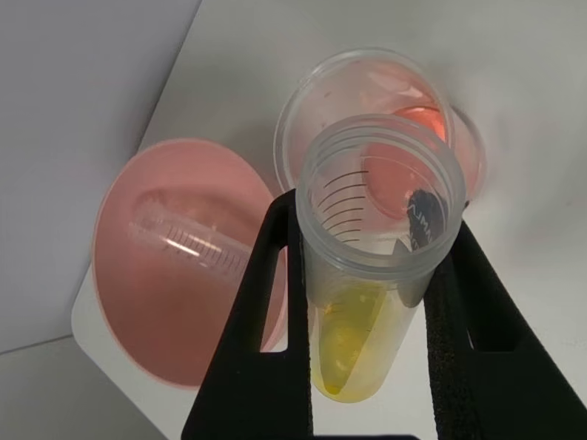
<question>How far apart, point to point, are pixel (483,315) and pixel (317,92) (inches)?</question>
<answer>About 6.0in</answer>
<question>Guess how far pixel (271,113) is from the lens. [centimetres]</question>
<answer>About 34.4cm</answer>
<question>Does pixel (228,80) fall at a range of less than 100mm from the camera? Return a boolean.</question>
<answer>False</answer>
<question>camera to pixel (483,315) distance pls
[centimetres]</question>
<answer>About 8.6cm</answer>
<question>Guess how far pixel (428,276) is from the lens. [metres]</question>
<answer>About 0.099m</answer>
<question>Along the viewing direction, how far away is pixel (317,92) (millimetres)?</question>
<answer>About 216mm</answer>
